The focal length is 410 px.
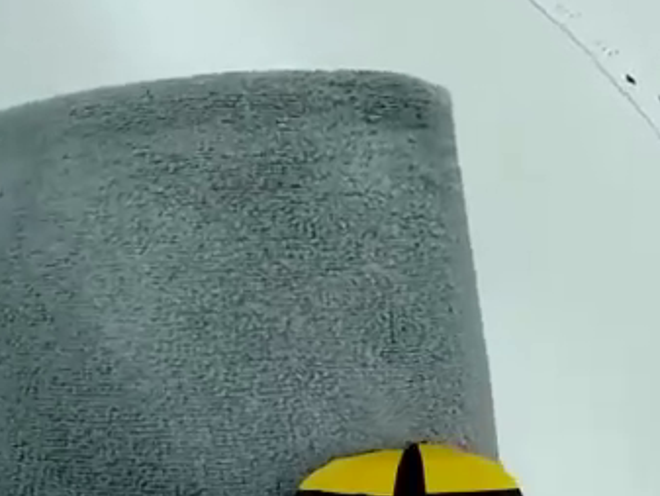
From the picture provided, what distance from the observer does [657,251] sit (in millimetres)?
168

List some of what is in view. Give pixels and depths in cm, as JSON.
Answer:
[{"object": "towel", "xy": [159, 316], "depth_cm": 11.4}]

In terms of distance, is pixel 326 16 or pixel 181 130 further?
pixel 326 16

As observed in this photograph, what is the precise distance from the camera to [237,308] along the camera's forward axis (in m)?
0.117

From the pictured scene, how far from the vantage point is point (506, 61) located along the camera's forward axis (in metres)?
0.200

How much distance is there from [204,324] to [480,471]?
0.274 ft

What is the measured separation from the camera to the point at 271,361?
11.3 cm

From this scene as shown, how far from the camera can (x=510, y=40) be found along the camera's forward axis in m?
0.210

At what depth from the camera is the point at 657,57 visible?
0.257 metres

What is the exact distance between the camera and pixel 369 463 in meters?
0.093

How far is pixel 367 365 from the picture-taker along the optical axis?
0.115m

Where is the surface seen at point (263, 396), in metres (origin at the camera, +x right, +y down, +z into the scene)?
(-0.019, 0.041, 0.109)

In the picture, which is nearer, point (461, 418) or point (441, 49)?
point (461, 418)

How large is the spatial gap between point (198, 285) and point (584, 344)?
146 millimetres

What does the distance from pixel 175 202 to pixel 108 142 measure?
0.040 metres

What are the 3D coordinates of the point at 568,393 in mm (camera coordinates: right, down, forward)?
(91, 56, 134)

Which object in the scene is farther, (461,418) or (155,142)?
(155,142)

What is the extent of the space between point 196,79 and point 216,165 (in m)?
0.042
